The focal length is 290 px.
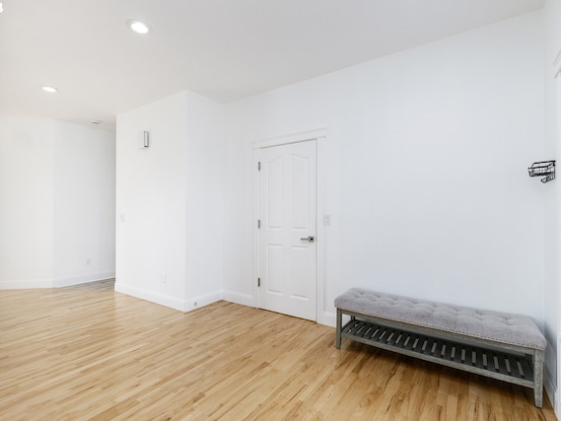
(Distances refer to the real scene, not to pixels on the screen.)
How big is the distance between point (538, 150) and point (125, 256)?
16.4 ft

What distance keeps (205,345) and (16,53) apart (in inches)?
131

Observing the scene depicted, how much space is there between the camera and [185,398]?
1.95 metres

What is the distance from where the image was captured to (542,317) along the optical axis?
2198 millimetres

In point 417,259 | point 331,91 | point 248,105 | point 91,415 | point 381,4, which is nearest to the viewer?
point 91,415

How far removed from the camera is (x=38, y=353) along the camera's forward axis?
253 centimetres

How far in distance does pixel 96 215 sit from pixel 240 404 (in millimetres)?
4866

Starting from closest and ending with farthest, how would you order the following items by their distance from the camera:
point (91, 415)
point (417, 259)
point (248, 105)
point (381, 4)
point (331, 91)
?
1. point (91, 415)
2. point (381, 4)
3. point (417, 259)
4. point (331, 91)
5. point (248, 105)

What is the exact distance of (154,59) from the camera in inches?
113

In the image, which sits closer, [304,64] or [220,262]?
[304,64]

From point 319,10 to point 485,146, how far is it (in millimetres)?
1715

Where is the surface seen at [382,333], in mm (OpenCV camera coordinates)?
(909, 1106, 2625)

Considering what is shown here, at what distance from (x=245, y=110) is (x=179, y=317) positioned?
9.06 ft

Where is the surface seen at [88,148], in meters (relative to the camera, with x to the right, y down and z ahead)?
(-3.53, -1.14, 5.24)

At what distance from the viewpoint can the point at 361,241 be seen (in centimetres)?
300

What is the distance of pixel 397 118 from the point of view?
2817 millimetres

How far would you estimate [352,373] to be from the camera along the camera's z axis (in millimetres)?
2283

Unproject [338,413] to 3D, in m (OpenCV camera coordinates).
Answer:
(0.36, 1.27, 1.82)

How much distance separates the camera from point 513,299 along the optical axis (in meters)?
2.30

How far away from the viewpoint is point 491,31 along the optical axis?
2.40 metres

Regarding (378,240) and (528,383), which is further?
(378,240)

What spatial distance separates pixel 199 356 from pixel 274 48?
2876mm

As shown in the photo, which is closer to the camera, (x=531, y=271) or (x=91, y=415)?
(x=91, y=415)
